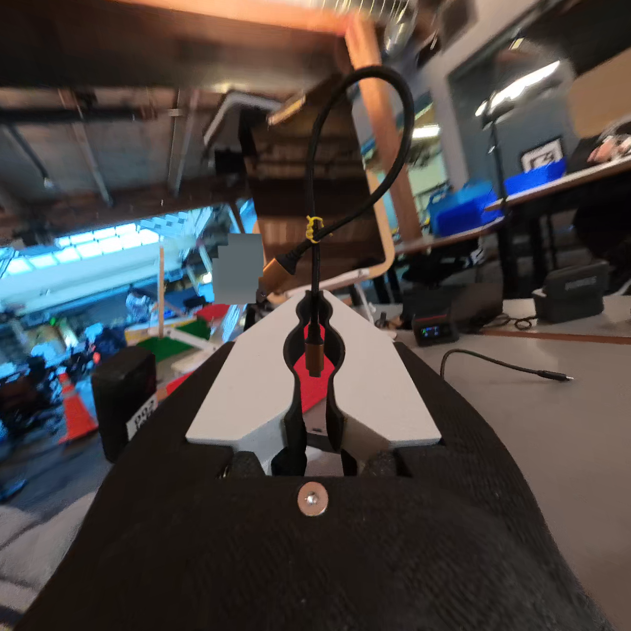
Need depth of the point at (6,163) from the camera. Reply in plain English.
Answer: The camera is 3.53 meters from the point at (6,163).
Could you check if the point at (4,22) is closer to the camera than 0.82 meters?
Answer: Nope
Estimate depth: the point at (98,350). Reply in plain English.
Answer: The depth is 4.30 meters.
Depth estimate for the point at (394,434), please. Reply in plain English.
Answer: About 0.07 meters from the camera.
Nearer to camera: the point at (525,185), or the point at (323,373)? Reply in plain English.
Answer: The point at (323,373) sits closer.
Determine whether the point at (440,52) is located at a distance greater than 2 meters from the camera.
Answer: Yep
